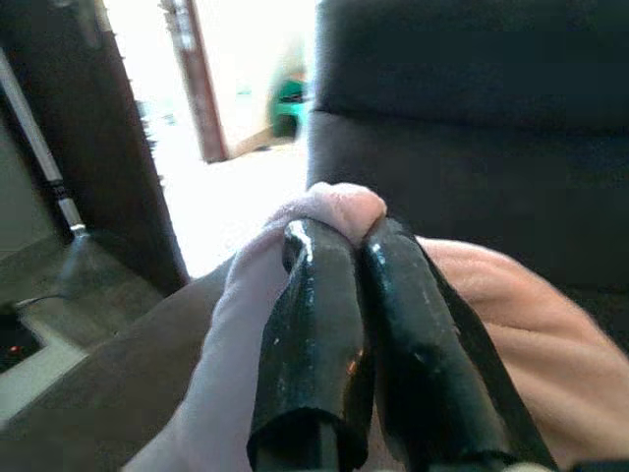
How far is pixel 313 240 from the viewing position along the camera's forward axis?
0.254ft

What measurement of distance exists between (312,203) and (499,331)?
2.32 inches

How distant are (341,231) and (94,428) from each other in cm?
39.5

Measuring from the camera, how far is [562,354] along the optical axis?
0.324ft

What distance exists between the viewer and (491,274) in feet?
0.35

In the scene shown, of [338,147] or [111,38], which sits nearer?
[338,147]

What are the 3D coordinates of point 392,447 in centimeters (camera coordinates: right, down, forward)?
(1.3, 3.4, 6.3)

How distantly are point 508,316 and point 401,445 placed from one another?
58 millimetres

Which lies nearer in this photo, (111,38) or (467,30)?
(467,30)

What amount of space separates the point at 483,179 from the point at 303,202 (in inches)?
18.40

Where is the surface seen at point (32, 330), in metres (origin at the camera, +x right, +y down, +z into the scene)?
(-0.597, 0.208, 0.845)

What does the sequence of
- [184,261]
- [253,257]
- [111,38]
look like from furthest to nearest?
[184,261] → [111,38] → [253,257]

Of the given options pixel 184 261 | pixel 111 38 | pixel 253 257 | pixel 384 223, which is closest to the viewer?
pixel 384 223

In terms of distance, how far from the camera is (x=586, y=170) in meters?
0.45

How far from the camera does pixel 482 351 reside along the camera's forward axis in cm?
5.9

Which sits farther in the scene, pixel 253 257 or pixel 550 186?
pixel 550 186

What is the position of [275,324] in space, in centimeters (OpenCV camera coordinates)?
(-0.6, 1.4, 6.3)

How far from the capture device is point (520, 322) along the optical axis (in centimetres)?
10.4

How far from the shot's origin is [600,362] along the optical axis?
0.323 ft

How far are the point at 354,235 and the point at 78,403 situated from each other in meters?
0.42

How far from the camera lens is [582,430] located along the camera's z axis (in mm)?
90

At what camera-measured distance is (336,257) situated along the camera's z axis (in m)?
0.07
